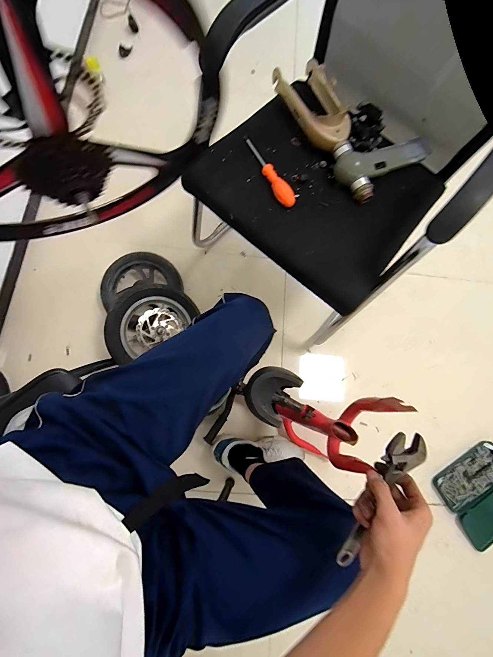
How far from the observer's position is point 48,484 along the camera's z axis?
0.310 m

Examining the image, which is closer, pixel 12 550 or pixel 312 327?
pixel 12 550

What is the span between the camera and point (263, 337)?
53.8 cm

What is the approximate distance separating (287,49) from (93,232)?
3.738ft

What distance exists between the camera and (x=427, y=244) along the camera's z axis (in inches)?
19.73

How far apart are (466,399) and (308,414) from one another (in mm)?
747

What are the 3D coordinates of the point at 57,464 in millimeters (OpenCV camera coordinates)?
(-249, 179, 391)

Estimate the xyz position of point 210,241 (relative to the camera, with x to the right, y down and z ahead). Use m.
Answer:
(-0.131, -0.318, 1.090)

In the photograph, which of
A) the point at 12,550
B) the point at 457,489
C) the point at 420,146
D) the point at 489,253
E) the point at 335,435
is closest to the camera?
the point at 12,550

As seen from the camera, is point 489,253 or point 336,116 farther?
point 489,253

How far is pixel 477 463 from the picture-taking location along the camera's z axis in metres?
0.945

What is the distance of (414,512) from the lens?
0.349 meters

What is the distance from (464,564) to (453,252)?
1049 millimetres

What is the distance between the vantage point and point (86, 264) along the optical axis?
1.049 m

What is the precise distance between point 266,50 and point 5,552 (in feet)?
5.539

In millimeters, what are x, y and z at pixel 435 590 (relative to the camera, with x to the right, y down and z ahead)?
(580, 804, 914)

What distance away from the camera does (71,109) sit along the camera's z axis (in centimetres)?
34.6

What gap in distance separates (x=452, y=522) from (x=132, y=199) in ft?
4.088

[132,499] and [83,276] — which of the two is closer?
[132,499]

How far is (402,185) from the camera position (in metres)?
0.673

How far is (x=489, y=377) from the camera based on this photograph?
1.044 meters

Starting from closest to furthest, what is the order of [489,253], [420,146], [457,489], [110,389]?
1. [110,389]
2. [420,146]
3. [457,489]
4. [489,253]

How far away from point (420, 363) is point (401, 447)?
2.555ft
